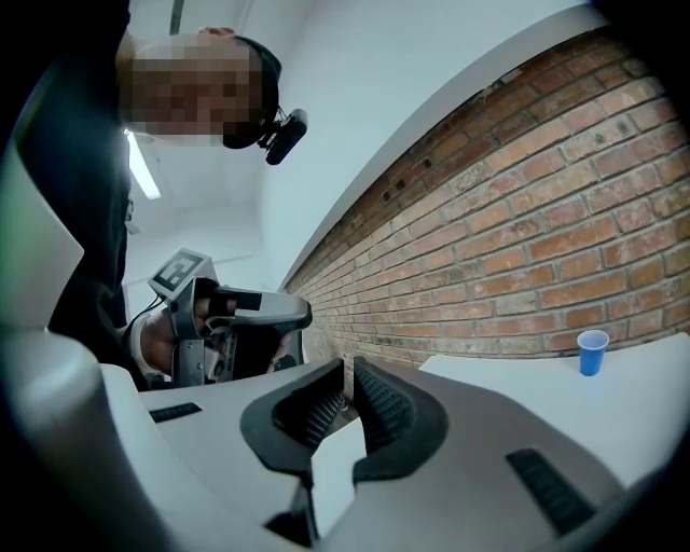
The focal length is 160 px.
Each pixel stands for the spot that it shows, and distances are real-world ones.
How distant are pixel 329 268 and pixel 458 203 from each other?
87.7 centimetres

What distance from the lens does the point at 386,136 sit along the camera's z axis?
372 millimetres

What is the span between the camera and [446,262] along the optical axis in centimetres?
47.0

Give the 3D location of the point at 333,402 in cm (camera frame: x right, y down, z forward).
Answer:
(-0.9, 8.2, 9.2)

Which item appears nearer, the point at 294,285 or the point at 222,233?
the point at 294,285

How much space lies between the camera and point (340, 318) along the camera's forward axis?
1176mm

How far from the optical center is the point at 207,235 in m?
2.447

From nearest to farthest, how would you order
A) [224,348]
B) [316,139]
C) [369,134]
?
1. [224,348]
2. [369,134]
3. [316,139]

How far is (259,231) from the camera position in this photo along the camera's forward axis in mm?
2777

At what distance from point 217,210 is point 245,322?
3.656m

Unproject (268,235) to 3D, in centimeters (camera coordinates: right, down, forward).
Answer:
(-101.9, -55.0, 195.9)

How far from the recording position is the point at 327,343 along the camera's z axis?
1527 mm

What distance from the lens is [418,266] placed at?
56.2 cm

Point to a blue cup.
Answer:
(590, 353)

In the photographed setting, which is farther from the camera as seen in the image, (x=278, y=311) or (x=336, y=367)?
(x=278, y=311)

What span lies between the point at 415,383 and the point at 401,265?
0.592m

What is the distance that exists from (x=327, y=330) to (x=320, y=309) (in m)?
0.198

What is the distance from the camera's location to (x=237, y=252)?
8.673ft
